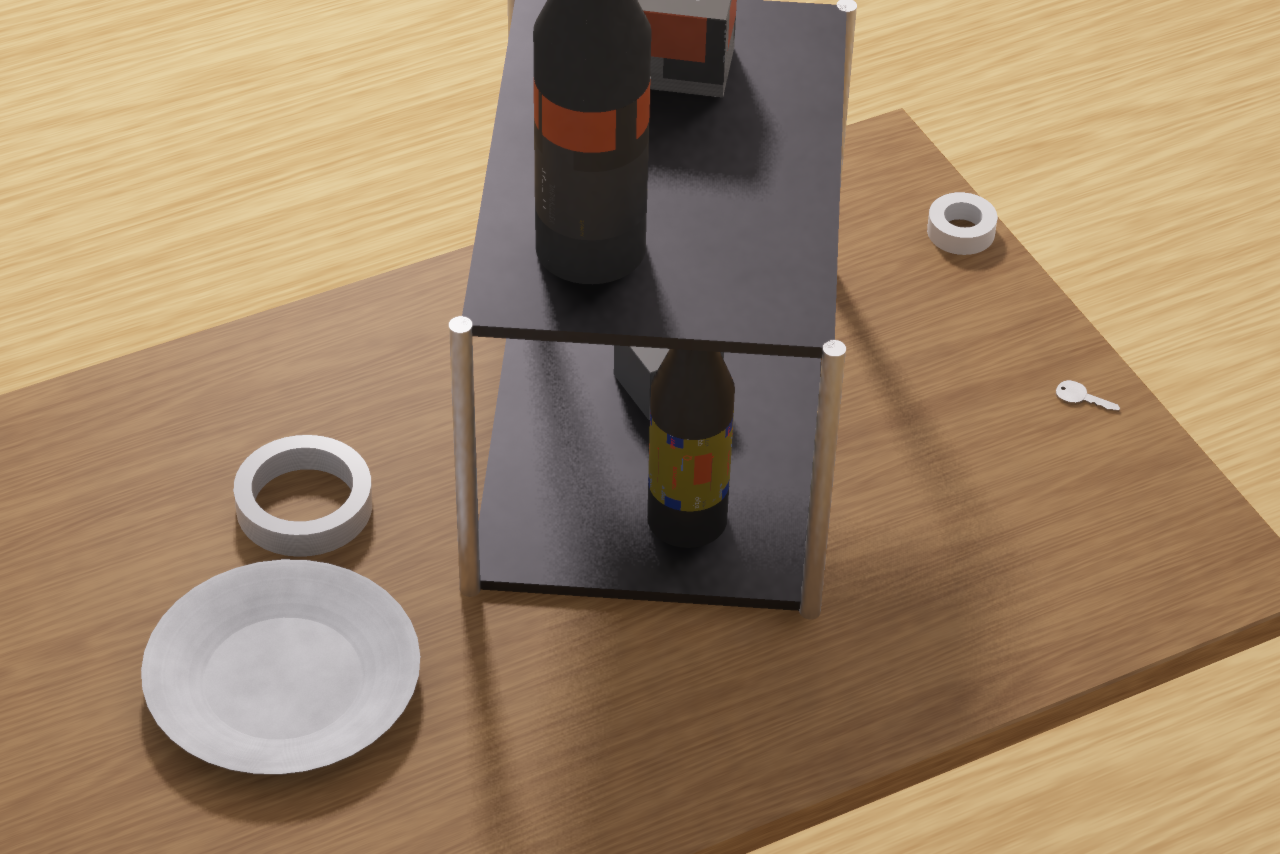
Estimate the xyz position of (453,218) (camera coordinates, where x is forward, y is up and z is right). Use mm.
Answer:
(3442, 249, -223)

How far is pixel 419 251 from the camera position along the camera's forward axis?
3.400 meters

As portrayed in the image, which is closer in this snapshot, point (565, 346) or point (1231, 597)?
point (1231, 597)

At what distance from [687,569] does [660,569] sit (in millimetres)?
20

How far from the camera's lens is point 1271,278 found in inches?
133.62

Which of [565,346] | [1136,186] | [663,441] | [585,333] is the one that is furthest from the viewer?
[1136,186]

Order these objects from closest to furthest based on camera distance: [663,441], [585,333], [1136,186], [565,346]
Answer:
[585,333] → [663,441] → [565,346] → [1136,186]

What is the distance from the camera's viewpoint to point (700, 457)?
2069mm

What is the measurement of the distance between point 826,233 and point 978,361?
1.116 ft

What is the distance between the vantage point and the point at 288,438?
2189mm

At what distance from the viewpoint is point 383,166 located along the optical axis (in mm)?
3506

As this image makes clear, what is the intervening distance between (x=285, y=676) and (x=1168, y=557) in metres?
0.660

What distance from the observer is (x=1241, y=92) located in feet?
11.927

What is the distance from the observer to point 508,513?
215.8 cm

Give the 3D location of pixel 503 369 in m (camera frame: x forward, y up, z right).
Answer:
(2.265, 0.045, -0.107)

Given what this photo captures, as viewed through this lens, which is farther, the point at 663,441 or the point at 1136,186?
the point at 1136,186

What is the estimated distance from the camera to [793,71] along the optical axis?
2121 millimetres

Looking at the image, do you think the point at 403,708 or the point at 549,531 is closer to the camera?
the point at 403,708

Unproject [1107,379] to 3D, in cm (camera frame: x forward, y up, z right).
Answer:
(228.4, 3.8, 37.0)

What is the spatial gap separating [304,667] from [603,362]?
374 mm

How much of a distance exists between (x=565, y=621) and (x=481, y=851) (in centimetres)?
21.2

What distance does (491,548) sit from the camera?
83.99 inches
